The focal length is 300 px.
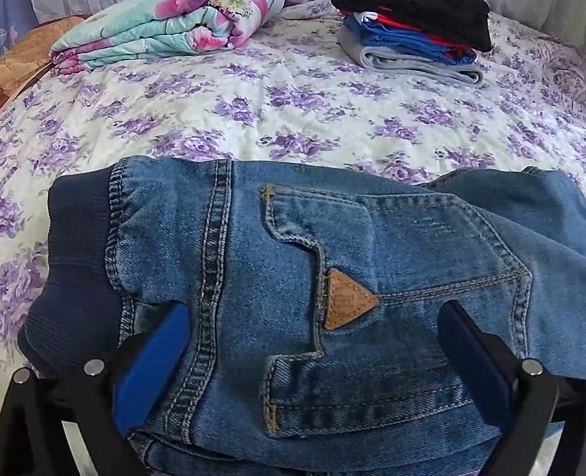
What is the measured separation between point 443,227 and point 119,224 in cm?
13.9

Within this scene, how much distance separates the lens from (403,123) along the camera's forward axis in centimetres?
28.2

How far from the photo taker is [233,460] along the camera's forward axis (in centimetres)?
8.2

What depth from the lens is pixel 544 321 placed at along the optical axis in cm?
9.7

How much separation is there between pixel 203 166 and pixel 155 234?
5.4 cm

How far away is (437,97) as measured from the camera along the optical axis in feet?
1.10

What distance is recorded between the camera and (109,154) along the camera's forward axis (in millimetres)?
205

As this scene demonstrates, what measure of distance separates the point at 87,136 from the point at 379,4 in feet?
1.37

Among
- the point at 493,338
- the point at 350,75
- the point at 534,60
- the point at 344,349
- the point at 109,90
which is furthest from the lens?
the point at 534,60

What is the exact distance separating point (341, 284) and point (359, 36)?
1.426ft

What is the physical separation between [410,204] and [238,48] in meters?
0.42

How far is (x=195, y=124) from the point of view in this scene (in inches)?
9.14

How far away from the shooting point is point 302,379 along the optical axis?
92 millimetres

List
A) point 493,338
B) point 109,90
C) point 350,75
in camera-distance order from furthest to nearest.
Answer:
point 350,75 → point 109,90 → point 493,338

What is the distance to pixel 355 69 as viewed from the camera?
1.272 ft

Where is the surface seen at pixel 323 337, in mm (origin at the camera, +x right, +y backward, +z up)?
(10, -102, -35)

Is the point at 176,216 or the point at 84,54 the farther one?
the point at 84,54

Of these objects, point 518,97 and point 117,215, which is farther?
point 518,97

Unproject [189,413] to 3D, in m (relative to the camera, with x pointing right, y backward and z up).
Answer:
(-0.035, -0.083, -0.058)

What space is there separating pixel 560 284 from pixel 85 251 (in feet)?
0.70

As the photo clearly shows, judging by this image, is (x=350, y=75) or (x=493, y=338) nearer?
(x=493, y=338)

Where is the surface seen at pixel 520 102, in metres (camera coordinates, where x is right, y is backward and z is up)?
(0.412, -0.391, 0.243)

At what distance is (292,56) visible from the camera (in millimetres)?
397
